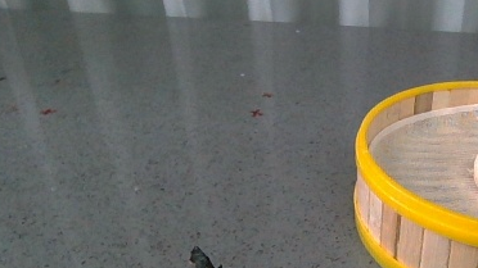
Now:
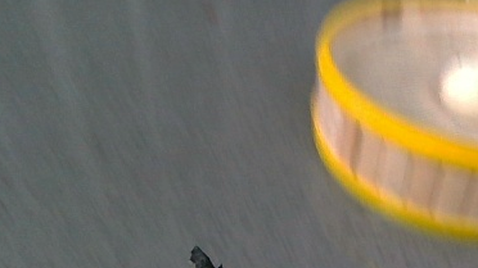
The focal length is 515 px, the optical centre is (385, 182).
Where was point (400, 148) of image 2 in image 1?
[439, 234]
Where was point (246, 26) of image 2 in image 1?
[288, 123]
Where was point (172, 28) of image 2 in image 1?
[222, 130]
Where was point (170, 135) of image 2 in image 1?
[222, 230]
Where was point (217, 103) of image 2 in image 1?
[265, 197]
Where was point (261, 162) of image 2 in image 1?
[307, 251]
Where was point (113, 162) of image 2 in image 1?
[171, 259]
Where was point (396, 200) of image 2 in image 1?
out of view
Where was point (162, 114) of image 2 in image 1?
[215, 211]
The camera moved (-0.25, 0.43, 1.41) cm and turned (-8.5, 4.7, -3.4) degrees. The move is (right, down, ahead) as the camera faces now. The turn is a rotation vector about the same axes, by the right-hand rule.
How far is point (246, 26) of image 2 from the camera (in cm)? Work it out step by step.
Same point in image 1: (288, 123)
Lens distortion: small
Without the rotation = (288, 123) rotated by (8.5, -4.7, 3.4) degrees = (246, 34)
Shift in y = 34 - 26 = 8 px, too small to triangulate
Estimated depth ~ 46.1 cm
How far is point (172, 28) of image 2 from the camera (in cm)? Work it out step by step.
Same point in image 1: (222, 130)
Lens distortion: small
Without the rotation = (222, 130) rotated by (8.5, -4.7, 3.4) degrees = (175, 37)
Shift in y = 37 - 28 = 9 px, too small to triangulate
Estimated depth ~ 43.9 cm
